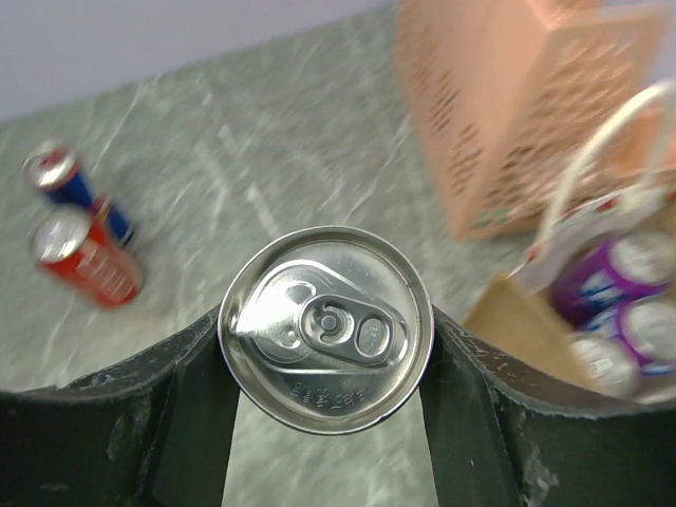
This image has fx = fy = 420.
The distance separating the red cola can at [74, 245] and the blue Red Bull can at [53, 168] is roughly 81 millimetres.
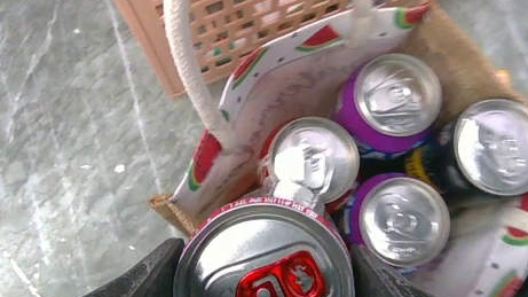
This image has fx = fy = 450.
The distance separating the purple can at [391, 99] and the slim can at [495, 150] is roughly 69 millimetres.
